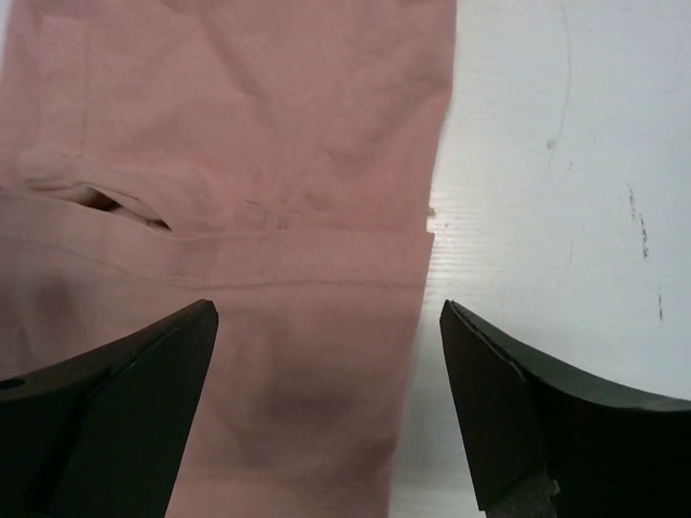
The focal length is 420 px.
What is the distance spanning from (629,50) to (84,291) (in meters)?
0.309

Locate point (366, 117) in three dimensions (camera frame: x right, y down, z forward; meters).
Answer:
(0.011, -0.078, 0.223)

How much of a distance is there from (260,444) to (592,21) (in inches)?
11.04

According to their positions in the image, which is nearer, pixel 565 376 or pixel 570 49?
pixel 565 376

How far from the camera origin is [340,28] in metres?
0.226

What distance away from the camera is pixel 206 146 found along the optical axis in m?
0.224

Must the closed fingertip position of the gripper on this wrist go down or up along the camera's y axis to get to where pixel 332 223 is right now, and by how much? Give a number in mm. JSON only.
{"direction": "up", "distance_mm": 38}

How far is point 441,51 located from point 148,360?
0.209 m

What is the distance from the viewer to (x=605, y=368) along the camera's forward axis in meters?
0.212

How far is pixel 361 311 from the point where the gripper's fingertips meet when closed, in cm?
6.7

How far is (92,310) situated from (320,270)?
0.116m

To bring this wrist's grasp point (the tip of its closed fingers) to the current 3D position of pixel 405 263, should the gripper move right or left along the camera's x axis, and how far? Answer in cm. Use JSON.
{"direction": "right", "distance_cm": 3.6}

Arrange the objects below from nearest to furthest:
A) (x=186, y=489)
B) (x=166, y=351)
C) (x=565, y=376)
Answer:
(x=565, y=376) → (x=166, y=351) → (x=186, y=489)

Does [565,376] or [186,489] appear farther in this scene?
[186,489]

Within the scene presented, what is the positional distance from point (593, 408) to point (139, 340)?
0.315 feet

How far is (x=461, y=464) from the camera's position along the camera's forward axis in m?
0.211

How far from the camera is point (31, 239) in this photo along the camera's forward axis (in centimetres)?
21.2

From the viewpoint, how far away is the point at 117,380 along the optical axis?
86 millimetres

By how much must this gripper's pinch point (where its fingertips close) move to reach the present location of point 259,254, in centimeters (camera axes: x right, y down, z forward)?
(-3.7, -2.2, 6.2)

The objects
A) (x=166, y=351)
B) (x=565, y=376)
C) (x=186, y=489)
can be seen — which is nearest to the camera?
(x=565, y=376)

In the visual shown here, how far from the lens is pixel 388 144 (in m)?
0.222

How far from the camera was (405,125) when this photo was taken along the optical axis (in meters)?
0.222

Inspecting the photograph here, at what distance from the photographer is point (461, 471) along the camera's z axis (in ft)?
0.691

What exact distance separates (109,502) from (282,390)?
0.129 m

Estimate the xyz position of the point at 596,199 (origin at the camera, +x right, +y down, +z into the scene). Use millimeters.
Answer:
(130, -34, 217)

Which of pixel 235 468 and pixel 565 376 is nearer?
pixel 565 376

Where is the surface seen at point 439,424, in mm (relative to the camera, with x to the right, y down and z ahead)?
(47, 80, 212)
